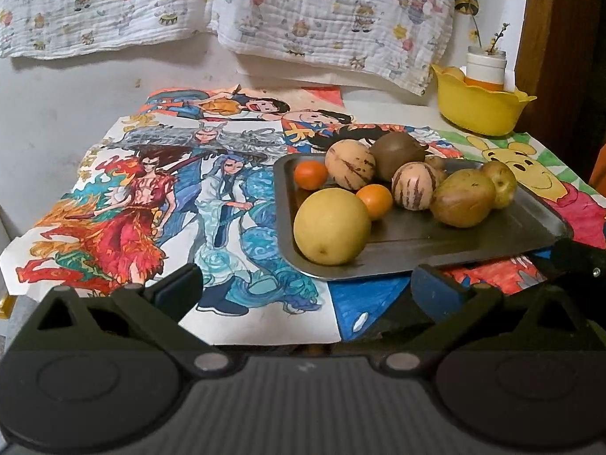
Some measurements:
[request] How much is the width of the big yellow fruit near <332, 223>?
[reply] 5.3 cm
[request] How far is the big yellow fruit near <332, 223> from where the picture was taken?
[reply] 21.4 cm
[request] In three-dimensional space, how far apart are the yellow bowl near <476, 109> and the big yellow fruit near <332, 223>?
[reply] 44.6 cm
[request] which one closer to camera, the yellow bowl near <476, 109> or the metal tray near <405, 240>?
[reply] the metal tray
